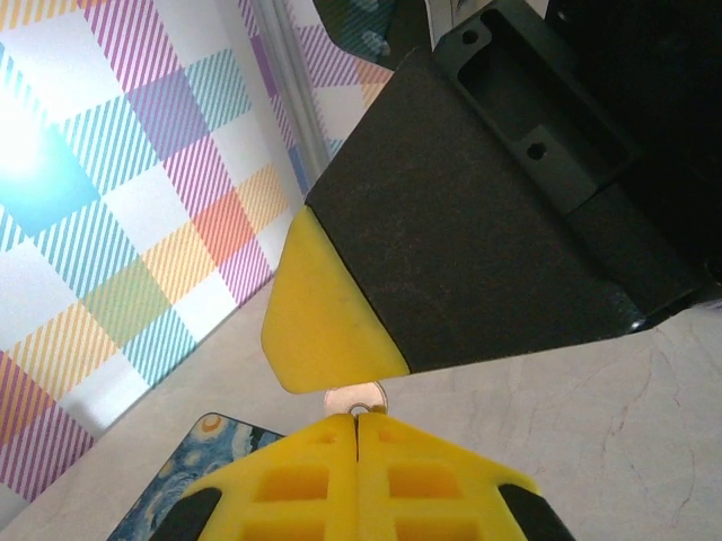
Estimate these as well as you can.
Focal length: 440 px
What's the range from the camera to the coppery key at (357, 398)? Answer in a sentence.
It's 3.7 in away.
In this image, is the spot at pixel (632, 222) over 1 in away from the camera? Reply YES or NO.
YES
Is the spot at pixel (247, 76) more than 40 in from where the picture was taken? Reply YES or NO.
NO
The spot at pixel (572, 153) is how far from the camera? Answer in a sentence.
The camera is 2.9 in from the spot at pixel (572, 153).
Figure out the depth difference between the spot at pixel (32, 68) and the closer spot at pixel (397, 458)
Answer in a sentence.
I'd say 14.7 in.
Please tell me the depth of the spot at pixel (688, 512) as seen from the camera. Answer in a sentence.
I'd say 14.0 in.
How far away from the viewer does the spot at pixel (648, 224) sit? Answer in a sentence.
It's about 2.6 in away.
